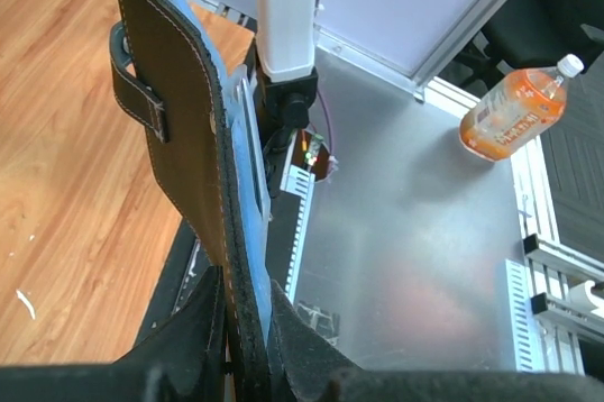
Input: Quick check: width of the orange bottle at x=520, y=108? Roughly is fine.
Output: 11 centimetres.
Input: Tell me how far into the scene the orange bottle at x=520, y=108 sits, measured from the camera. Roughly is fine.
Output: 76 centimetres.
